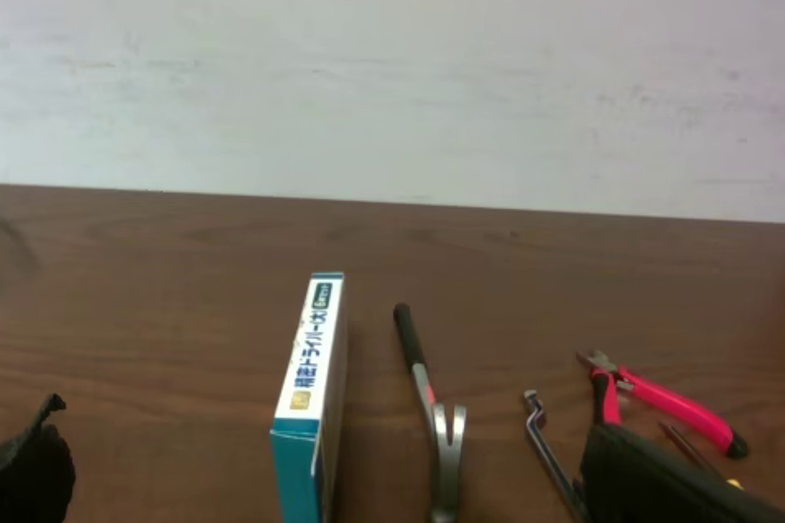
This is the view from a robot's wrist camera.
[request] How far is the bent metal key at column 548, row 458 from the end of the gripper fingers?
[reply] Approx. 0.261 m.
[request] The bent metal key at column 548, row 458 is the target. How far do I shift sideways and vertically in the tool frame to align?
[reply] Right by 0.131 m / down by 0.154 m.
